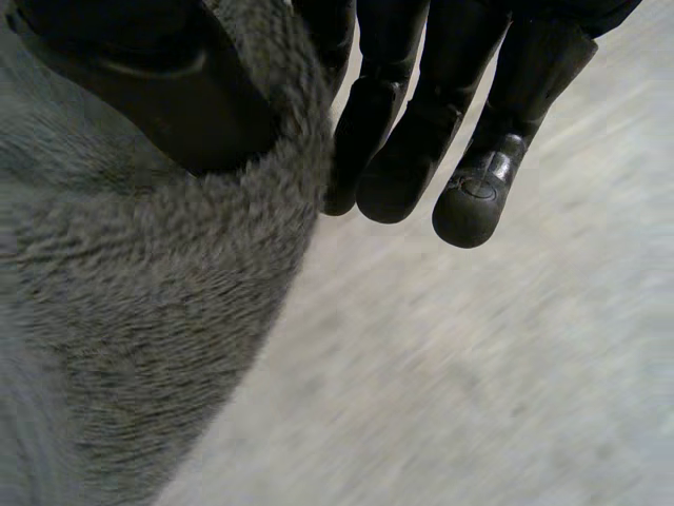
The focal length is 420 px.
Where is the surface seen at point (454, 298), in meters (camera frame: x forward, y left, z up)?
(0.563, -0.164, -0.067)

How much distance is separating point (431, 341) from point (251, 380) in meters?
0.236

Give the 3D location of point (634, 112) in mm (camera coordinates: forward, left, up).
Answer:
(687, -503, 229)

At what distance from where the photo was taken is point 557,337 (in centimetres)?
54.9

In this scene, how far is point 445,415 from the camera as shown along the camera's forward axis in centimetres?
51.0

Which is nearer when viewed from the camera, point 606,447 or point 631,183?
point 606,447

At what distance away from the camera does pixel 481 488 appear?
481mm

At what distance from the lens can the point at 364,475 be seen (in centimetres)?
48.4

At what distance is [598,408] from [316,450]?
1.177 feet

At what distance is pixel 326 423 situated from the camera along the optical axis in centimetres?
50.4

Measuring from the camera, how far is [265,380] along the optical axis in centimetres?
52.1

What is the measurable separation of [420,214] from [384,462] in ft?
1.088

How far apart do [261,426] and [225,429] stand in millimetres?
43

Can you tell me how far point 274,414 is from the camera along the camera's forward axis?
0.506m

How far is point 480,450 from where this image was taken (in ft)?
1.629

